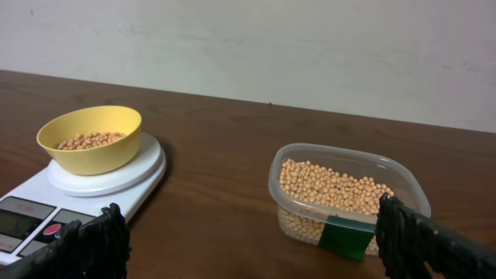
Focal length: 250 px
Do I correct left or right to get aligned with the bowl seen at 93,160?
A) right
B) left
B)
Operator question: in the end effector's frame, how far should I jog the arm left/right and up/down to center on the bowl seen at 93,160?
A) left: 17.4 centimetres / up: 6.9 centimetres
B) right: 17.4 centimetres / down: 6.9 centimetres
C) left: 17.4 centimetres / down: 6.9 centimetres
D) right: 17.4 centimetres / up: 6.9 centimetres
C)
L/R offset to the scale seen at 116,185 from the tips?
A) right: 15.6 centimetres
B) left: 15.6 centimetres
B)
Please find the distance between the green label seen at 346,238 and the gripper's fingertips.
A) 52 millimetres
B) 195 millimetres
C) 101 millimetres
B)
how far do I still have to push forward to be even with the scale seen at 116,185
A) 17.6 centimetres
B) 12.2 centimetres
A)
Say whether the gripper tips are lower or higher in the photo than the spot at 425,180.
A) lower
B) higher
A)
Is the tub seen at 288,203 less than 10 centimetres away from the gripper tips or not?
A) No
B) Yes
A)
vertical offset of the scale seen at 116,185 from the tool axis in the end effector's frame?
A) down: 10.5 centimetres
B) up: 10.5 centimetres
A)
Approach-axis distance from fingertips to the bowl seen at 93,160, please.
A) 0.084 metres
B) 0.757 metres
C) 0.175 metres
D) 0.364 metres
C)
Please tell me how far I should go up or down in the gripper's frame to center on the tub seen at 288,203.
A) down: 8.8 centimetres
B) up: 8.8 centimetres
A)
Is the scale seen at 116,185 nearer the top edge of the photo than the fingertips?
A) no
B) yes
B)
